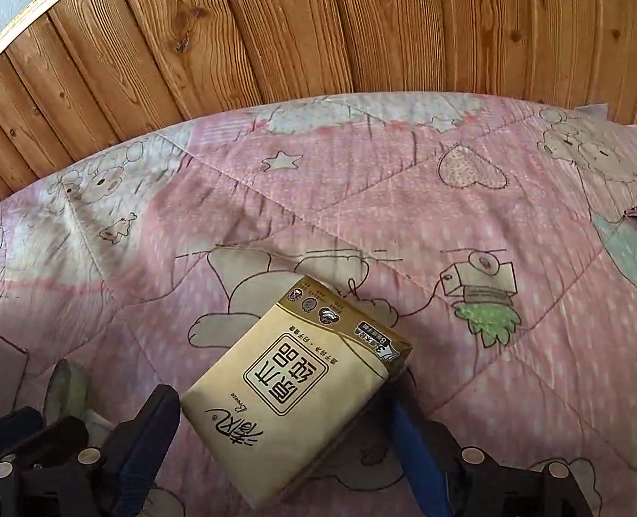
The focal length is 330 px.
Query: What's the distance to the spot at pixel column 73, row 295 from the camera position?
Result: 6.7 inches or so.
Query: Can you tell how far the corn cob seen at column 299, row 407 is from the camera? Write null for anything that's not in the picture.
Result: null
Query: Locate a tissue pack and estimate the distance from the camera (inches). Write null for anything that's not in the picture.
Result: column 299, row 387, 3.5 inches
